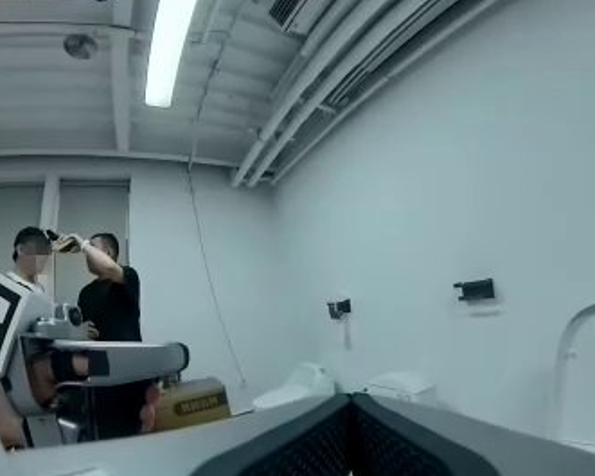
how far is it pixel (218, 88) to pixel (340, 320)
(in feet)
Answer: about 7.0 ft
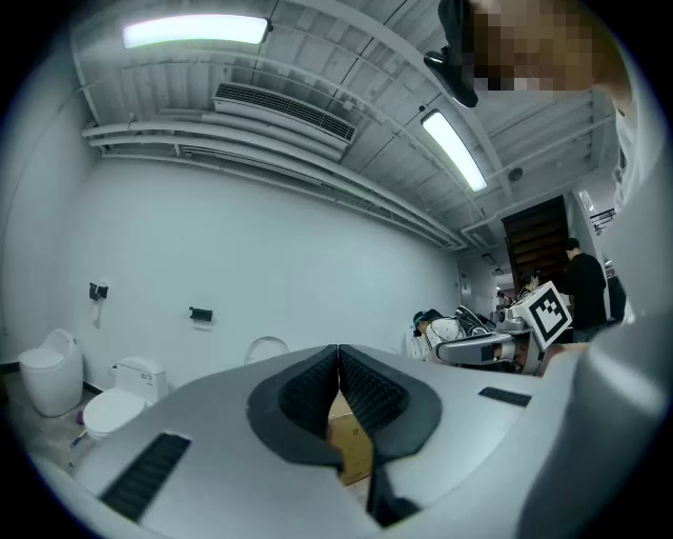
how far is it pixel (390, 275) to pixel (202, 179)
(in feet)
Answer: about 8.2 ft
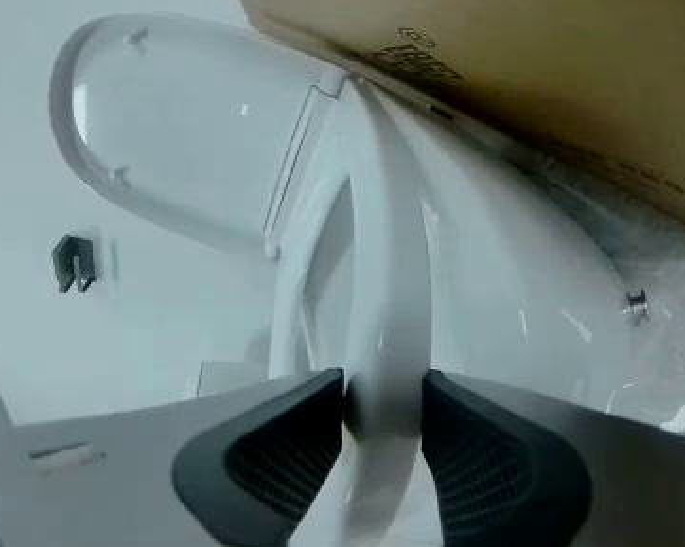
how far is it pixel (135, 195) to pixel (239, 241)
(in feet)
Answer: about 0.8 ft
